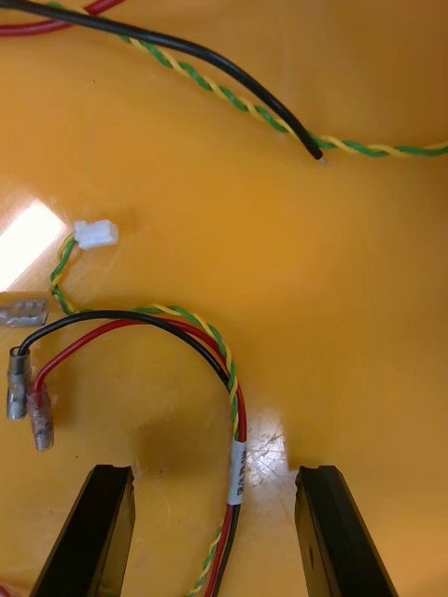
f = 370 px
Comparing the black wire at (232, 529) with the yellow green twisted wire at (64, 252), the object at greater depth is the black wire.
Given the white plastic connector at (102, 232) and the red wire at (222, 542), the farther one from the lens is the red wire.
